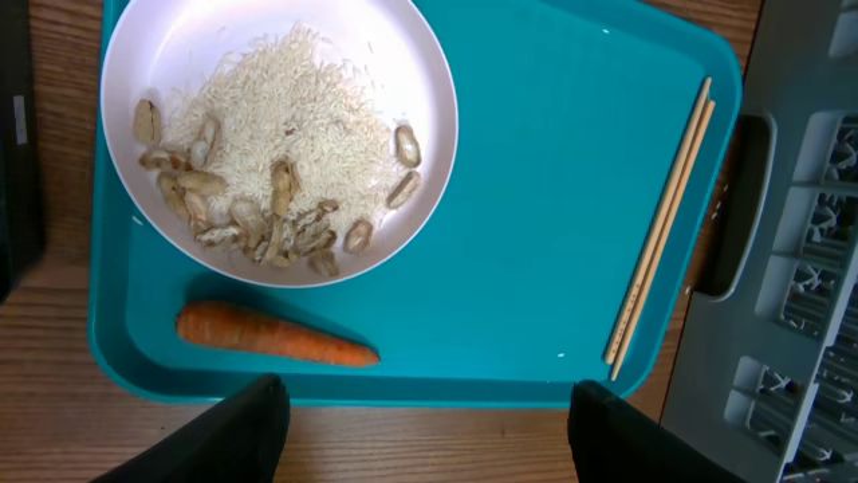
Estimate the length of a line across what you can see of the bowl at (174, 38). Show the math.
Physical size ~ 18.4 cm
Opposite edges: (107, 143), (456, 143)
Size in pixels = 456 - 107 = 349 px
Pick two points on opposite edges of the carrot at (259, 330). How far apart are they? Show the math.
Physical size ~ 12.1 cm
Opposite edges: (178, 317), (372, 350)
Size in pixels = sqrt((372 - 178)**2 + (350 - 317)**2) = 197 px
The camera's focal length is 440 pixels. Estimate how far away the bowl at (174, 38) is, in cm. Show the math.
Distance from the camera = focal length * physical size / size in pixels = 440 * 18.4 / 349 = 23.2 cm
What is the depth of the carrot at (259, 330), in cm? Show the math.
Distance from the camera = focal length * physical size / size in pixels = 440 * 12.1 / 197 = 27.0 cm
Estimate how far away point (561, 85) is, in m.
0.30
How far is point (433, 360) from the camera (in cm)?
32.7
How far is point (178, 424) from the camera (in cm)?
28.4
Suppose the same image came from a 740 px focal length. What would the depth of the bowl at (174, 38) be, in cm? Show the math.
Distance from the camera = focal length * physical size / size in pixels = 740 * 18.4 / 349 = 39.0 cm
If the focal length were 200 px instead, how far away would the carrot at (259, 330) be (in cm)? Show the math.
Distance from the camera = focal length * physical size / size in pixels = 200 * 12.1 / 197 = 12.3 cm
